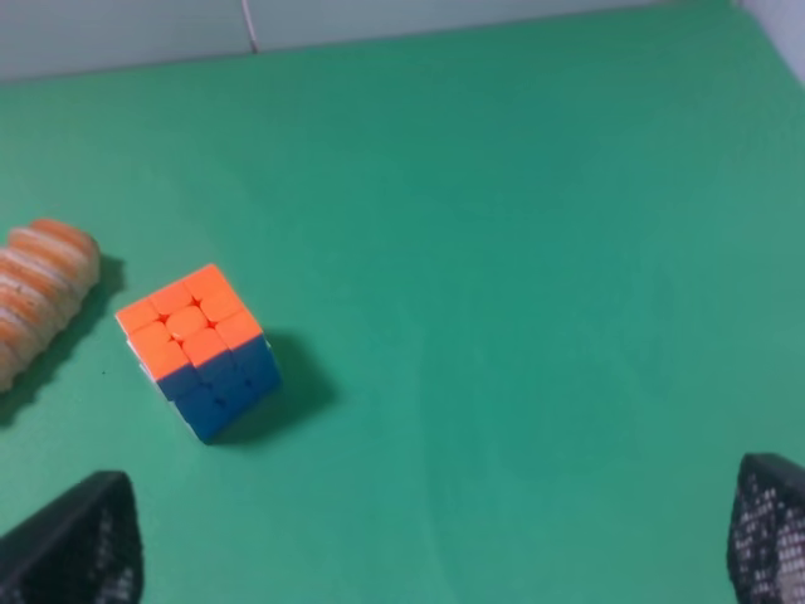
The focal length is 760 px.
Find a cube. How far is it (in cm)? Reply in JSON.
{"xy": [199, 345], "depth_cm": 37.1}
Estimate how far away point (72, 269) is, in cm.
44.9
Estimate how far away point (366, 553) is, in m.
0.36
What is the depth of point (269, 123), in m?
0.57
